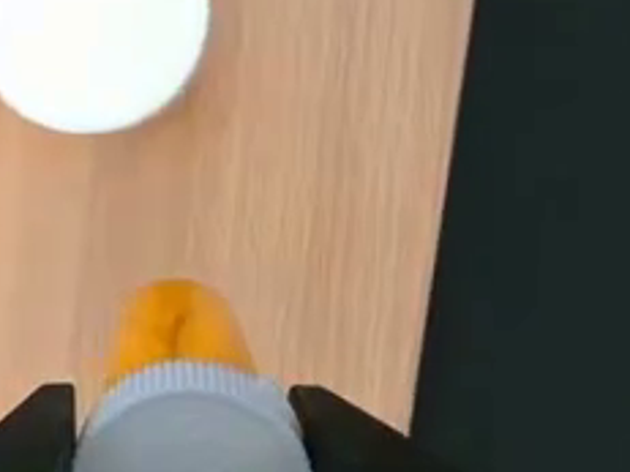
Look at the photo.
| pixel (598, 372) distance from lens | 290 millimeters |
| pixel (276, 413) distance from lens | 99 millimeters |
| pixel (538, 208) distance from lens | 284 millimeters |
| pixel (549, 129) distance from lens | 283 millimeters |
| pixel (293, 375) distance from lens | 236 millimeters |
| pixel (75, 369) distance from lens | 230 millimeters |
